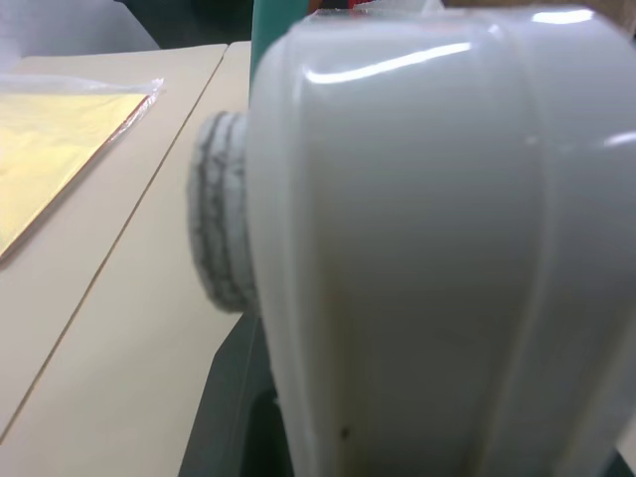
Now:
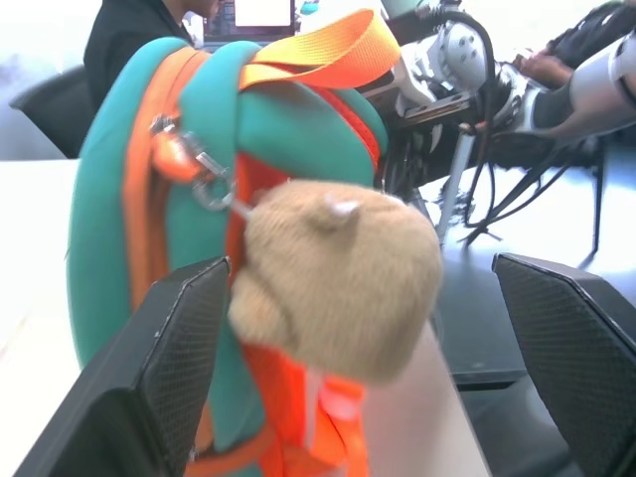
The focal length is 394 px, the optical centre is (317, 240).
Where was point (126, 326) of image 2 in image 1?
on the gripper
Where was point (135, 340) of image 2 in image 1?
on the gripper
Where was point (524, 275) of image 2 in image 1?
on the gripper
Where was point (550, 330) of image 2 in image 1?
on the gripper
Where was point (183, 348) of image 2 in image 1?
on the gripper
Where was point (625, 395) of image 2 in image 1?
on the gripper
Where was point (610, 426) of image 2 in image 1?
on the gripper
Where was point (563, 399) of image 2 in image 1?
on the gripper
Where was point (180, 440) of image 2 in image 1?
on the gripper
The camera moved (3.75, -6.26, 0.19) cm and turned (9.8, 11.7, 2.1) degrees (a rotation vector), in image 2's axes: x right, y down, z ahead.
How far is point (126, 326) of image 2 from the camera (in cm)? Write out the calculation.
Match in image 1: it moves with the camera, so can't triangulate
Depth ≈ 6.5 cm
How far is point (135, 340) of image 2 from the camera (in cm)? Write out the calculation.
Match in image 1: it moves with the camera, so can't triangulate
Depth ≈ 6.2 cm
